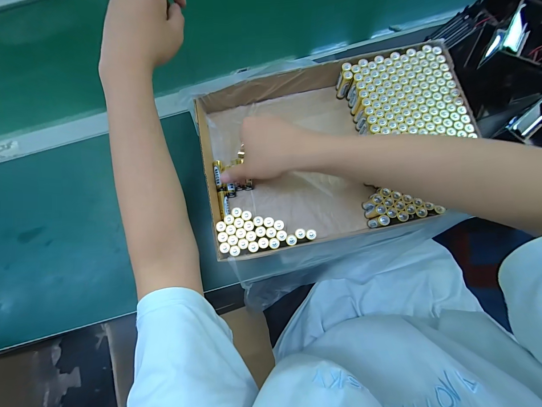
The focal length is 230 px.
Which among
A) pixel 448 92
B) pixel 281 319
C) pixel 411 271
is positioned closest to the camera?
pixel 448 92

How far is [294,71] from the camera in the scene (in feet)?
1.161

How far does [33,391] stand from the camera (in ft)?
1.732

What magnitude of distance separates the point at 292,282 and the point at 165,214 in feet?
0.764

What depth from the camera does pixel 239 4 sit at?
92.2 cm

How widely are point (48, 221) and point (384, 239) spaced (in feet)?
1.797

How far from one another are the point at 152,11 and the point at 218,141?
17.4 cm

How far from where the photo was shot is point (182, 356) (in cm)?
21.5

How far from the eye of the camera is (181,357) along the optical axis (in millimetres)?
214

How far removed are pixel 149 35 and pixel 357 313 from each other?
47.6 centimetres

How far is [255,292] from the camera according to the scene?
1.226ft

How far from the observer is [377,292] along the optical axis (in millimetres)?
377

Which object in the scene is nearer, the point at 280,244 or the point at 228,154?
the point at 280,244

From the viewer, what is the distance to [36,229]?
1.274 ft

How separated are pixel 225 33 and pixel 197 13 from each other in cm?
12.5

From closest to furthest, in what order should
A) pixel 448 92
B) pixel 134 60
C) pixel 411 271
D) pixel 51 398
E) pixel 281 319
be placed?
pixel 134 60 → pixel 448 92 → pixel 411 271 → pixel 281 319 → pixel 51 398

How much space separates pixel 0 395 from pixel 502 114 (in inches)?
41.87

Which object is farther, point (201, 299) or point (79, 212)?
point (79, 212)

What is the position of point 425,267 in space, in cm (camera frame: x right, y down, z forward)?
(25.7, 10.7, 39.0)

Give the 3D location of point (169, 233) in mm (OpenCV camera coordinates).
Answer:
(-126, 37, 291)

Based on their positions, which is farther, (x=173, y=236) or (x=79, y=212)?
(x=79, y=212)

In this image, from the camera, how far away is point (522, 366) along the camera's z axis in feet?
0.603

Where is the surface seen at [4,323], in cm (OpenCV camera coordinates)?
(-39.7, 17.8, 34.9)
